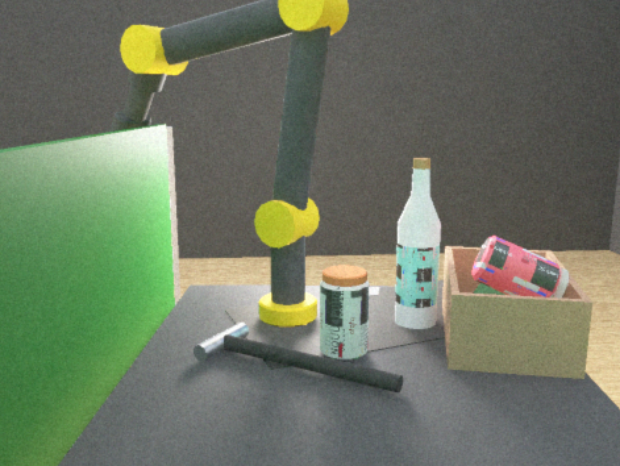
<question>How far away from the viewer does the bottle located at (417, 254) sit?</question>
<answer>The depth is 104.0 cm.</answer>
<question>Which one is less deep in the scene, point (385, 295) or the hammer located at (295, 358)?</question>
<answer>The nearer one is the hammer located at (295, 358).</answer>
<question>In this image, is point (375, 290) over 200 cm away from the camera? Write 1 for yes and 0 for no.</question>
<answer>0</answer>
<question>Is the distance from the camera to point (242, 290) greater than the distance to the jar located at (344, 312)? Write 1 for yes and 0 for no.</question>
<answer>1</answer>
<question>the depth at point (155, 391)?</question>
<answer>85.5 cm or so.</answer>
